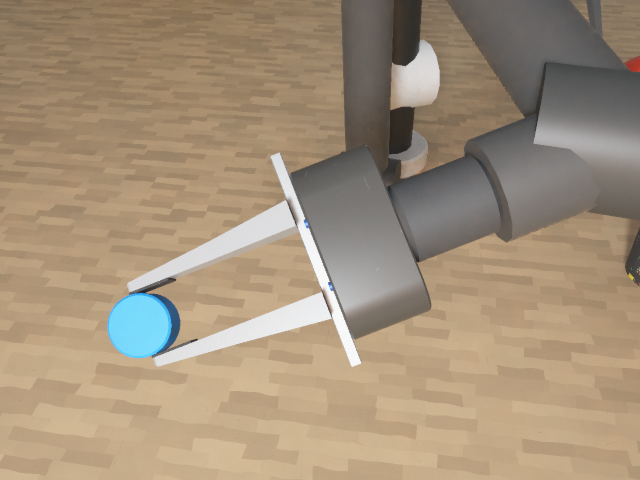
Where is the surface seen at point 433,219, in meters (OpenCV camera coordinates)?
(0.056, -0.010, 0.322)

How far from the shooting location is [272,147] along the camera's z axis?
1.17 meters

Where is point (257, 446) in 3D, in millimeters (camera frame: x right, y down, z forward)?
(-66, 219, 691)

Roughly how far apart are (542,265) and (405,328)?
23.8cm

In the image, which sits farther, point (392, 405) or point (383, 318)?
point (392, 405)

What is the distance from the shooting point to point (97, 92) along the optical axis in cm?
134.8

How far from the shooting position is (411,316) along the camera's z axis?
33.2 centimetres

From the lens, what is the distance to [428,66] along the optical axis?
3.295 ft

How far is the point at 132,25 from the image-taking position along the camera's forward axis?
1.64 m

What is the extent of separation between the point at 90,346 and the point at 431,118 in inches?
30.17

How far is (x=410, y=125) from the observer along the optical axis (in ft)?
3.52

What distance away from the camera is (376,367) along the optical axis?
0.78 metres

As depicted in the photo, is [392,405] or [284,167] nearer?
[284,167]

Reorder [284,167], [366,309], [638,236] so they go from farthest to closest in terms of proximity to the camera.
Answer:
[638,236] → [284,167] → [366,309]

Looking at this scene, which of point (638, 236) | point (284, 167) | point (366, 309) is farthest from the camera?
point (638, 236)

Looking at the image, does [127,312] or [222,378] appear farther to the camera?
[222,378]

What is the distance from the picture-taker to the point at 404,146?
1087 mm

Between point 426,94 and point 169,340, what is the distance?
782 mm

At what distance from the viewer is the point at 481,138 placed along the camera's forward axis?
0.33 m

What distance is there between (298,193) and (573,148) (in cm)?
13.5

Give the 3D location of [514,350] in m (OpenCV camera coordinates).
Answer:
(0.238, 0.135, 0.795)

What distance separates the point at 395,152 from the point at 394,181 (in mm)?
219

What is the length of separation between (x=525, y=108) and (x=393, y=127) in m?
0.70
